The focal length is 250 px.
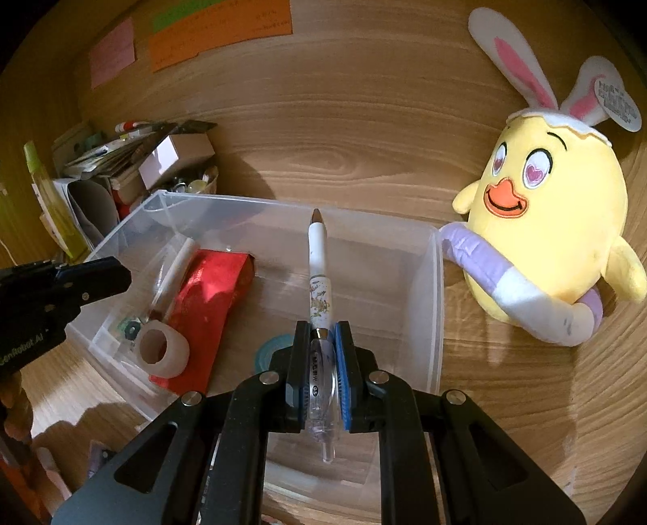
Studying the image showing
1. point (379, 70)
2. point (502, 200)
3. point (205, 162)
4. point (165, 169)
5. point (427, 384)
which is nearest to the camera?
point (427, 384)

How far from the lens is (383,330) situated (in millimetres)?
182

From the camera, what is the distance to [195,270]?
196 mm

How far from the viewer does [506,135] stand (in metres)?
0.132

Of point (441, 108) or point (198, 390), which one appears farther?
point (441, 108)

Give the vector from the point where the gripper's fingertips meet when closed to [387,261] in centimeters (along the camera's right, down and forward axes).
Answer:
(5.0, -4.1, 5.1)

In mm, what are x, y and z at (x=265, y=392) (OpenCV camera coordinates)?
(-16, 38, 68)

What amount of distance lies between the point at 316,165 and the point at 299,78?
0.103 m

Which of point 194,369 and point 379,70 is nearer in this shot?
point 194,369

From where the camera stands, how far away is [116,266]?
0.120 meters

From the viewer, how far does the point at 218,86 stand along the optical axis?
215mm

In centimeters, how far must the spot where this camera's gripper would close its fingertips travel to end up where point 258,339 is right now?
7.2

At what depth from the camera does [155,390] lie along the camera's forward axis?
0.482ft

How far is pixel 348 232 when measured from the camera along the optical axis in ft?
0.565

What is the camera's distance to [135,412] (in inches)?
5.18

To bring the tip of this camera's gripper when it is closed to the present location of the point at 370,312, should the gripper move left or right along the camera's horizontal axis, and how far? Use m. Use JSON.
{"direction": "right", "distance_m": 0.040}

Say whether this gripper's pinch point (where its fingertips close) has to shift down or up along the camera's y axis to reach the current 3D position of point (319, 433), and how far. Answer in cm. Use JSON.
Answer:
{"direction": "down", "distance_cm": 3.7}

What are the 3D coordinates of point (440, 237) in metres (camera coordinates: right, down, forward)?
(0.077, -0.020, 0.146)

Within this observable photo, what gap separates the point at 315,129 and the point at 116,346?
0.973ft

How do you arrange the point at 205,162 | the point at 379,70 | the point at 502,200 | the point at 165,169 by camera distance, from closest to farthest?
the point at 502,200 → the point at 379,70 → the point at 165,169 → the point at 205,162

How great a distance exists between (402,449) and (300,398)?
1.34 inches

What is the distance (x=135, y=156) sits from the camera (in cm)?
20.2

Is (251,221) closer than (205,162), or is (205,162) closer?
(251,221)

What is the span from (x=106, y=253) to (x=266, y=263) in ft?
0.498

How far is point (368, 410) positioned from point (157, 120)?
0.401 meters

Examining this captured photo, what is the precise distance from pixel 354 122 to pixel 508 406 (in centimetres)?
29.0

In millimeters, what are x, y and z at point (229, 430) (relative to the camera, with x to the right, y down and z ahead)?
(-23, 41, 50)
